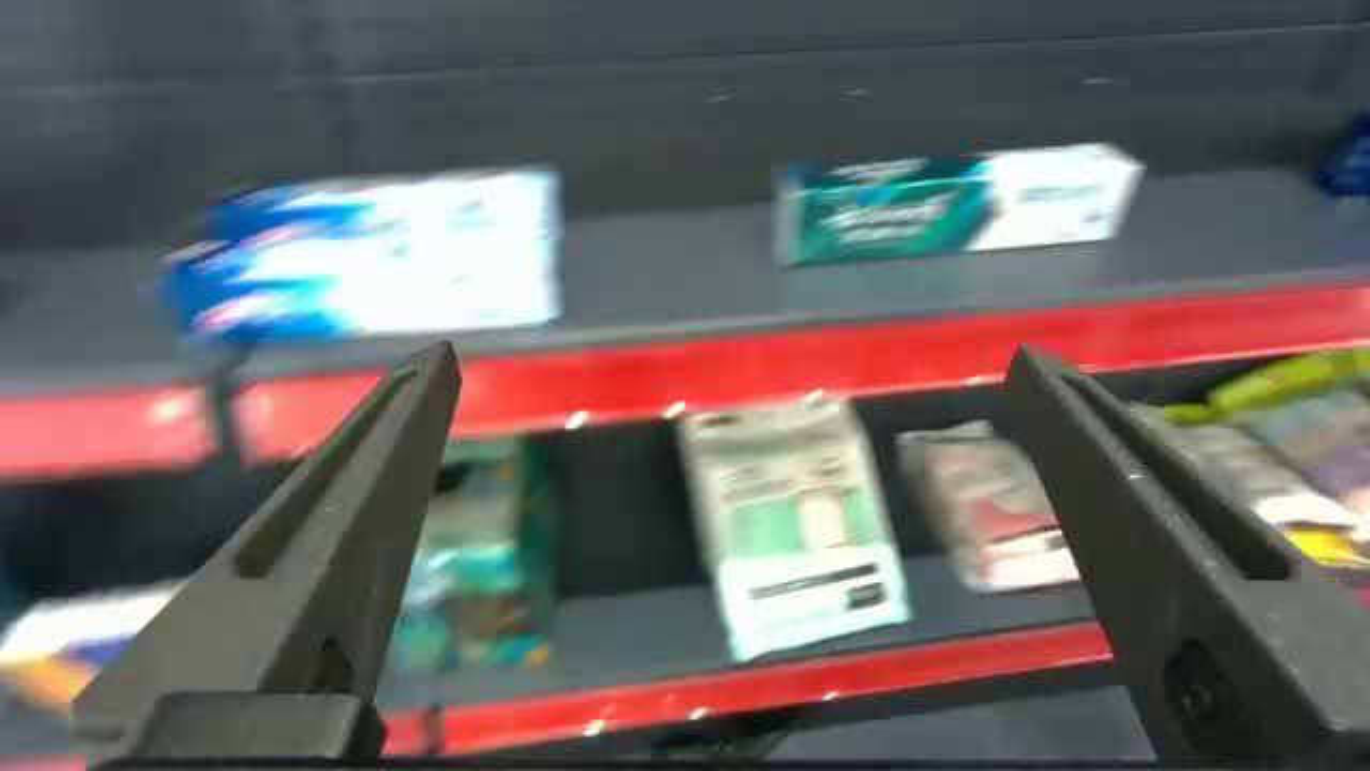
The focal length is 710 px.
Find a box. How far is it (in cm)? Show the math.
Pixel: (938, 204)
Edges: (955, 156), (962, 252)
Apparent size = sqrt((962 - 955)^2 + (252 - 156)^2) = 96 px
Actual size: about 5.6 cm
Distance = focal length * actual size / apparent size = 710 * 5.6 / 96 = 41.4 cm
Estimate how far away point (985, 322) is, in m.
0.38
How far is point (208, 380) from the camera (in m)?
0.37
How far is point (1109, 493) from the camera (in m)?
0.10
